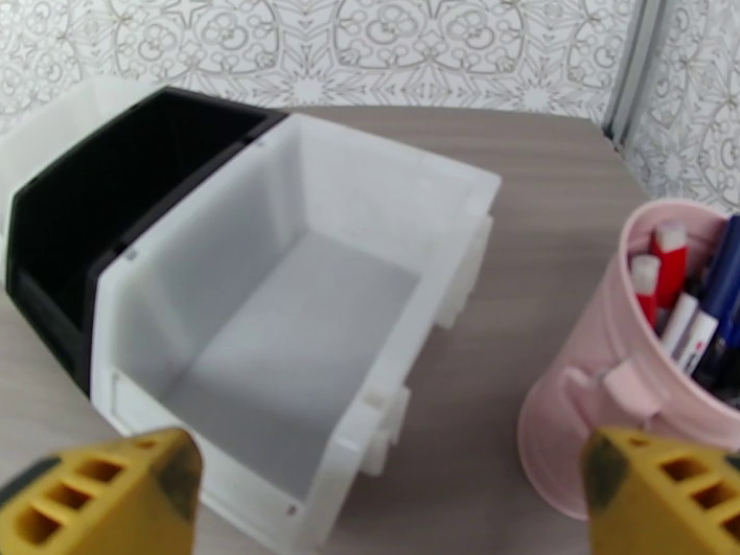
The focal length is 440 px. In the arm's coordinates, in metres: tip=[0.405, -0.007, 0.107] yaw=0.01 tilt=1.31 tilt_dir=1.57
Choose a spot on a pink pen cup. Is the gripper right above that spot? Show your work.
Pink pen cup: at (661, 362)
Going straight down, the gripper lands at: (396, 527)
Error right in the picture ≈ 0.065 m
Error up in the picture ≈ 0.014 m
Picture right, in the arm's axes = (cos(yaw), sin(yaw)) = (cos(0.01), sin(0.01)) = (1.000, 0.010)
Picture up, in the arm's axes = (-sin(yaw), cos(yaw)) = (-0.010, 1.000)
Move = error right * picture right + error up * picture up = 0.065 * (1.000, 0.010) + 0.014 * (-0.010, 1.000) = (0.065, 0.015) m
New position = tip + move = (0.405, -0.007) + (0.065, 0.015) = (0.470, 0.008) m
Distance to move = sqrt(0.065^2 + 0.015^2) = 0.067 m
Lined up (within 0.02 m)? 0.067 >= 0.02, so no
